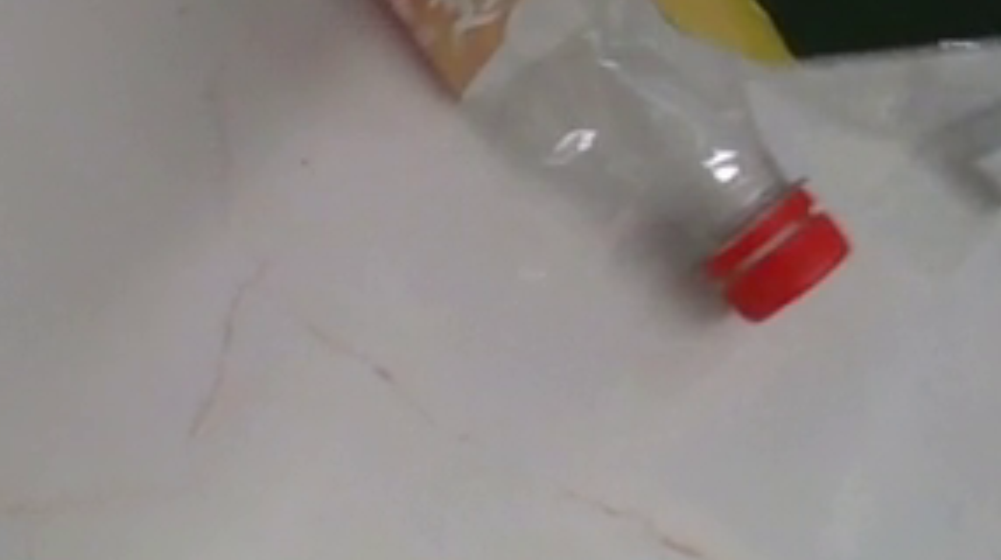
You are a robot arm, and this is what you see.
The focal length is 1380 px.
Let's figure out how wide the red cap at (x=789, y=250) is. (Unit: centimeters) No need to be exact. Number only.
2
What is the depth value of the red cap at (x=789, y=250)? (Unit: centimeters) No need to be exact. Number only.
30
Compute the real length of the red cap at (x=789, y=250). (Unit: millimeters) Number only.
28
